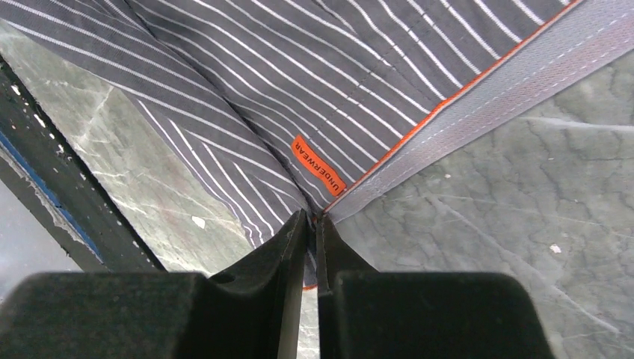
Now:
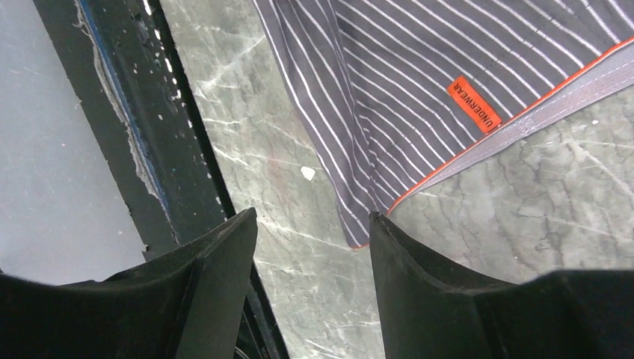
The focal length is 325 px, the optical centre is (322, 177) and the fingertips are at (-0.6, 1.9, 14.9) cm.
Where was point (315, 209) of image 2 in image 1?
[217, 253]
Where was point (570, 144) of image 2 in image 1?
[429, 198]
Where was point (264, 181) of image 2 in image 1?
[166, 228]
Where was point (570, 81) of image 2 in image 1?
[407, 139]
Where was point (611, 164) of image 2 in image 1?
[473, 218]
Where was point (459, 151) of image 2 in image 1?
[322, 208]
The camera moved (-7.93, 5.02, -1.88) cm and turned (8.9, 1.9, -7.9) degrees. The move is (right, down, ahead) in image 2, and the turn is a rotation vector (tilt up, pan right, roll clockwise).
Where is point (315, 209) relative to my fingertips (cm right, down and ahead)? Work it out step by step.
Match in image 1: (217, 253)
Lens distortion: small
Corrected for the turn = (217, 253) rotated by (-8.9, -1.9, 7.9) degrees = (186, 293)
Disparity in x = 186 - 315 = -129 px
Pixels from centre = 186 - 322 = -136 px
Depth = (focal length · move right - pixels from centre · move ahead) / disparity = (325 · (-7.93) - (-136) · (-1.88)) / (-129) = (-2577.25 - 255.68) / (-129) = -2832.93 / (-129) = 22.0 cm
Right of the camera = (x - centre x) · depth / focal length = (315 - 322) · 22.0 / 325 = -0.5 cm
Down from the camera = (y - centre y) · depth / focal length = (209 - 177) · 22.0 / 325 = 2.2 cm
From the fingertips = (right, down, depth) - fingertips = (-0.5, 2.2, 22.0) - (-0.6, 1.9, 14.9) = (0.1, 0.3, 7.1) cm
Between the fingers? no
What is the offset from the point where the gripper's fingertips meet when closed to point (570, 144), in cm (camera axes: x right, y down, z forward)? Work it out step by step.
Match in image 1: (429, 198)
Lens distortion: small
Corrected for the turn = (429, 198) rotated by (-8.9, -1.9, 7.9) degrees = (412, 263)
Disparity in x = 412 - 570 = -158 px
Pixels from centre = 412 - 322 = 90 px
Depth = (focal length · move right - pixels from centre · move ahead) / disparity = (325 · (-7.93) - 90 · (-1.88)) / (-158) = (-2577.25 - (-169.2)) / (-158) = -2408.05 / (-158) = 15.2 cm
Right of the camera = (x - centre x) · depth / focal length = (570 - 322) · 15.2 / 325 = 11.6 cm
Down from the camera = (y - centre y) · depth / focal length = (144 - 177) · 15.2 / 325 = -1.5 cm
From the fingertips = (right, down, depth) - fingertips = (11.6, -1.5, 15.2) - (-0.6, 1.9, 14.9) = (12.2, -3.4, 0.3) cm
Between the fingers? no
